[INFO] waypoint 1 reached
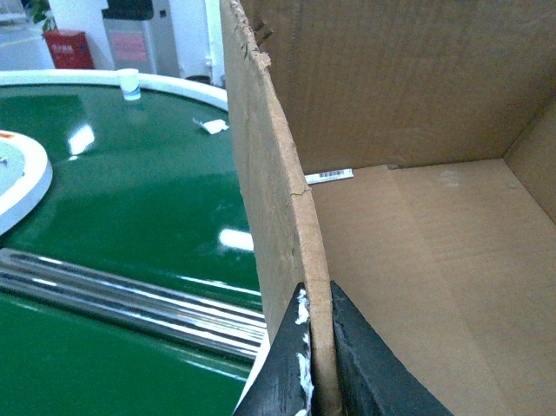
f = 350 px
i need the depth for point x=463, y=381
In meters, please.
approx. 0.250 meters
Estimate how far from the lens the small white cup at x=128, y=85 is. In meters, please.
approx. 1.063 meters
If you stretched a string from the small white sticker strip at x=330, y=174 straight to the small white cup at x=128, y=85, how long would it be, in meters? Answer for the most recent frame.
approx. 0.943 meters
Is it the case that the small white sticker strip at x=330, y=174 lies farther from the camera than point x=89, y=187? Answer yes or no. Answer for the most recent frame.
no
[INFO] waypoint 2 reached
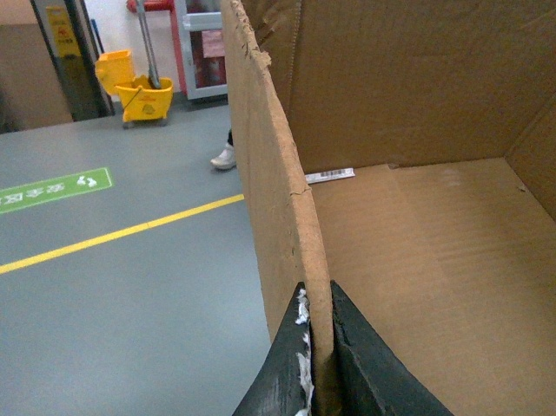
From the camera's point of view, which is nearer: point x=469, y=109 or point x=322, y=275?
point x=322, y=275
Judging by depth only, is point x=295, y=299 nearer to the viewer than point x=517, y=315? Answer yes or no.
yes
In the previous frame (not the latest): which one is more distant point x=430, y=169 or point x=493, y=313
point x=430, y=169
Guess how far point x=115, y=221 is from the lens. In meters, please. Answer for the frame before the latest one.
approx. 0.617 meters
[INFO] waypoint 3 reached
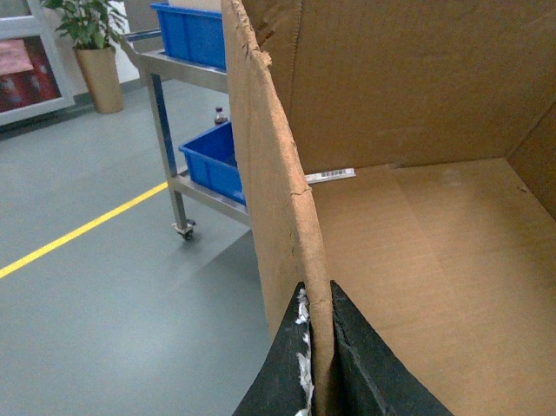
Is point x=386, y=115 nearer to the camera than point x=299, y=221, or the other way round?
point x=299, y=221
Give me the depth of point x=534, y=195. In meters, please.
approx. 0.367 meters
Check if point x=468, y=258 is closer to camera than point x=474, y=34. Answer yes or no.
no
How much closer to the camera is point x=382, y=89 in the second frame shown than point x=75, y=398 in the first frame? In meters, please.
0.092 meters
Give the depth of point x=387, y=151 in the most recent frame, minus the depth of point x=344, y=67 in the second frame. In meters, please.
0.088 meters
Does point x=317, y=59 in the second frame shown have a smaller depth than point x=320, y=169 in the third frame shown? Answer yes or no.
yes
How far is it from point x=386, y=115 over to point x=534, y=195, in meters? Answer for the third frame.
approx. 0.194 meters
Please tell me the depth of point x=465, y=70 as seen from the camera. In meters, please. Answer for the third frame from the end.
approx. 0.291 meters
